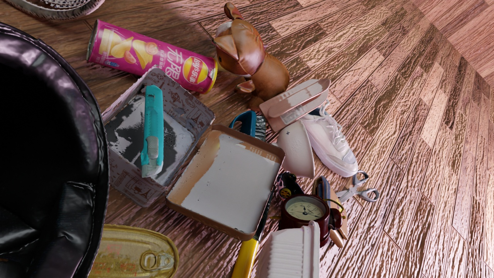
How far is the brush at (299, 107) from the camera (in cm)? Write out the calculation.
Edges: (266, 120), (330, 81)
True size parallel to the image plane: about 14.8 cm
Apparent size = sqrt((330 - 266)^2 + (120 - 81)^2) = 75 px
Focal length: about 350 px
Distance from the camera = focal length * true size / apparent size = 350 * 14.8 / 75 = 69.1 cm
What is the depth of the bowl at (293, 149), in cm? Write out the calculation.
Edges: (288, 125), (312, 179)
True size parallel to the image plane: about 11.2 cm
Apparent size = sqrt((312 - 288)^2 + (179 - 125)^2) = 59 px
Distance from the camera = focal length * true size / apparent size = 350 * 11.2 / 59 = 66.4 cm
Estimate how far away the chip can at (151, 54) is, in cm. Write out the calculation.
Edges: (90, 39), (217, 75)
True size parallel to the image plane: about 22.9 cm
Apparent size = sqrt((217 - 90)^2 + (75 - 39)^2) = 132 px
Distance from the camera = focal length * true size / apparent size = 350 * 22.9 / 132 = 60.7 cm
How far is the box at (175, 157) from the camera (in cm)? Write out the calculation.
Edges: (105, 110), (261, 215)
True size parallel to the image plane: about 27.9 cm
Apparent size = sqrt((261 - 105)^2 + (215 - 110)^2) = 188 px
Distance from the camera = focal length * true size / apparent size = 350 * 27.9 / 188 = 51.9 cm
